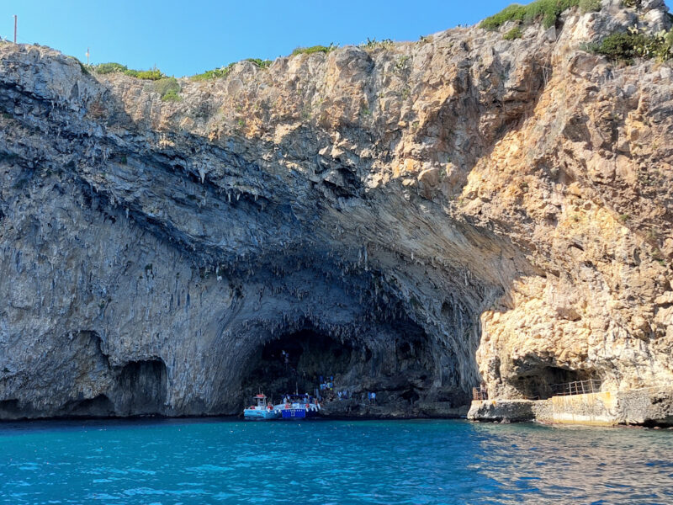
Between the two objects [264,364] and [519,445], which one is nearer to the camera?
[519,445]

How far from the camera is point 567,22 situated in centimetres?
2286

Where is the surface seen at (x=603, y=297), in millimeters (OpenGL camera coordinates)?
(10651, -1795, -22969)

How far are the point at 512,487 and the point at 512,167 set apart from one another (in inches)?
608

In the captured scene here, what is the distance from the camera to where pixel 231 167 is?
29.9m

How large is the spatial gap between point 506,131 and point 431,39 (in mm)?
5820

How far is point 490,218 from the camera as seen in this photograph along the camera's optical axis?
83.0 ft

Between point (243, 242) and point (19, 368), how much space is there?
597 inches

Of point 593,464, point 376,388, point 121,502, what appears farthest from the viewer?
point 376,388

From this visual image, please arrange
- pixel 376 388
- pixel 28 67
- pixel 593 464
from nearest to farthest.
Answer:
pixel 593 464 → pixel 28 67 → pixel 376 388

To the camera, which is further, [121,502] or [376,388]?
[376,388]

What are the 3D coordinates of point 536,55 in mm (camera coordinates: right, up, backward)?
(8016, 7915, -23109)

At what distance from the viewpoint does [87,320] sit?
34.7 metres

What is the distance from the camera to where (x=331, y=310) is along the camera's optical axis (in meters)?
39.6

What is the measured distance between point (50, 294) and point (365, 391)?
21.6 meters

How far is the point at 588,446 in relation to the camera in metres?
16.9

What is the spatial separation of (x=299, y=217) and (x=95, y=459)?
653 inches

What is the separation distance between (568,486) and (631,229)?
491 inches

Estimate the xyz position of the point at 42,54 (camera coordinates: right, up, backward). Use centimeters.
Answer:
(-1476, 995, -2892)

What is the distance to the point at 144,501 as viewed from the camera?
1175 cm

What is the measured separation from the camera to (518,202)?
24.4m

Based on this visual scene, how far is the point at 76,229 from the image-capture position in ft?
107

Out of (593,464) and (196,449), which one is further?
(196,449)
